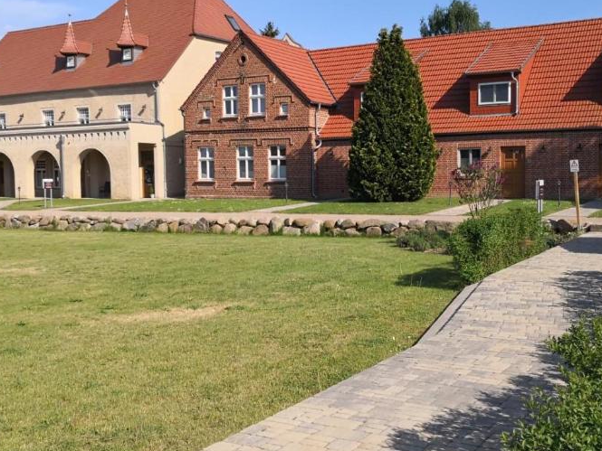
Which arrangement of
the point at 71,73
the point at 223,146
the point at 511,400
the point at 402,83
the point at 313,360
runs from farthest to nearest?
1. the point at 71,73
2. the point at 223,146
3. the point at 402,83
4. the point at 313,360
5. the point at 511,400

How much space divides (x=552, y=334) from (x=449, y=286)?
429cm

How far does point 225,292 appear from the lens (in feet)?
41.4

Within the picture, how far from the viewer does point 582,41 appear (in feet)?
109

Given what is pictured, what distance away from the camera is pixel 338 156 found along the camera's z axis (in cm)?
3574

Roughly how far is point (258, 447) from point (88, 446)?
1418 mm

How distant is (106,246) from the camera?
21014 millimetres

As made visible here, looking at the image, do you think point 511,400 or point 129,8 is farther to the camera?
point 129,8

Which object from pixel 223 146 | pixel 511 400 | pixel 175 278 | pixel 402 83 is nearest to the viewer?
pixel 511 400

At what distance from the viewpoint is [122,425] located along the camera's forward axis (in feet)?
20.5

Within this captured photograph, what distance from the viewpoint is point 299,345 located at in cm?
869

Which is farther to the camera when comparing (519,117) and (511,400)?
(519,117)

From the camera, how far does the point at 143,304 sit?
1180 cm

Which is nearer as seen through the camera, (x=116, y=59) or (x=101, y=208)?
(x=101, y=208)

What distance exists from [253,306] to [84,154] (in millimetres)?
36730

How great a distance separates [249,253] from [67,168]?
28104 millimetres

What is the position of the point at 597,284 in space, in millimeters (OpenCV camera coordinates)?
(4521, 900, 10957)

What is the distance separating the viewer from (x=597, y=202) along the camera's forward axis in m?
28.4

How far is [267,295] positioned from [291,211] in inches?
667

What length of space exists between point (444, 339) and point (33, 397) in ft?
14.3

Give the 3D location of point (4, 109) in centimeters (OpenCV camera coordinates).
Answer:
(-1988, -781, 5000)

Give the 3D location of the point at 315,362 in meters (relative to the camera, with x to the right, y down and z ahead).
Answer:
(0.16, 1.48, 7.89)

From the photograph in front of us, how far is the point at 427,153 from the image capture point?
31.2 meters
